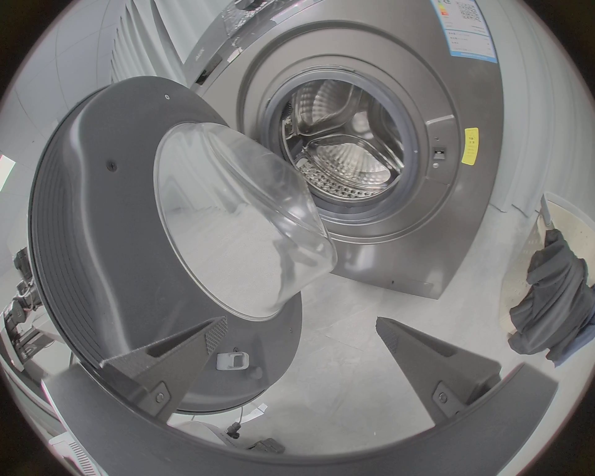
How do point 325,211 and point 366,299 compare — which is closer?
point 325,211

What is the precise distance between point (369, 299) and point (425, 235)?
327 millimetres

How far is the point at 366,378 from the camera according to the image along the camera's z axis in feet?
1.121

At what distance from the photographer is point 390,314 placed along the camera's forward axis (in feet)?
1.466

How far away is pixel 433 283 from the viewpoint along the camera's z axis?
34.7cm

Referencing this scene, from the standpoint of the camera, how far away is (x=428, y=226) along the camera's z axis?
0.836 feet

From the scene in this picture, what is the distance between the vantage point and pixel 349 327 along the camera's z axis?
1.553ft

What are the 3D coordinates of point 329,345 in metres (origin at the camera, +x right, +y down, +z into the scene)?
(0.100, 0.341, 0.452)

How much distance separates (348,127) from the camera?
448 mm

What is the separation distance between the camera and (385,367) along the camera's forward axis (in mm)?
343

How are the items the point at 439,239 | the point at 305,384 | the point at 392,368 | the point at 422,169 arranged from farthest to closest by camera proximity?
the point at 305,384 > the point at 392,368 > the point at 439,239 > the point at 422,169

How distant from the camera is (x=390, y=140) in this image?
1.331 feet

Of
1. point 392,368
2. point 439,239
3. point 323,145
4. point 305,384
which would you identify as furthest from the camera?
point 323,145

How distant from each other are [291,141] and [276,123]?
1.023ft

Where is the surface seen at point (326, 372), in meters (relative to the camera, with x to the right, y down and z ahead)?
(0.085, 0.403, 0.393)

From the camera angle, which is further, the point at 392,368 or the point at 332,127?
the point at 332,127

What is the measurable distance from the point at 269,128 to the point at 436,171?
31.3cm

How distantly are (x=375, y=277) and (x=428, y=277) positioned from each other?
0.157 metres

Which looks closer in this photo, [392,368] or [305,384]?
[392,368]

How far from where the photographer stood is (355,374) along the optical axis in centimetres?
36.1

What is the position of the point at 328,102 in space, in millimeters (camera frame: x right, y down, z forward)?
(99, -445, 431)

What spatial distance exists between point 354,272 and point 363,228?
219 mm

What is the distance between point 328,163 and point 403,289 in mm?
520
